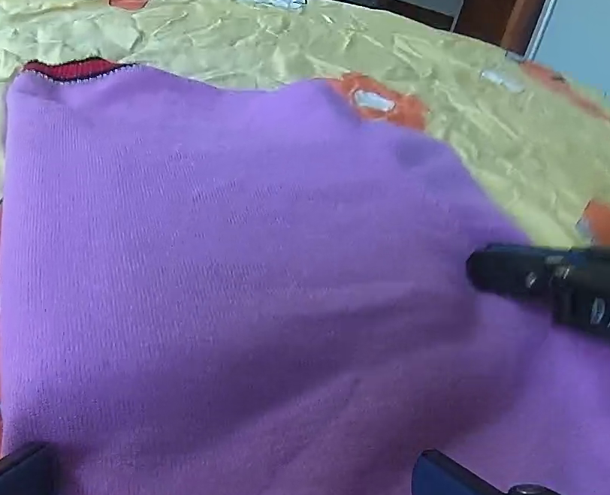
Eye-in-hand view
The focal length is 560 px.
From the lens, the spot at pixel 89,330 is about 0.147 m away.
The estimated depth of the spot at pixel 304,34 from the camera is 0.529 m.
A straight line from the spot at pixel 288,455 to the spot at pixel 89,330 would be 0.066 m long.
The camera sees the spot at pixel 320,130 at a depth of 0.278 m.
Of the spot at pixel 32,275 and the spot at pixel 403,161, nearest the camera position is the spot at pixel 32,275.
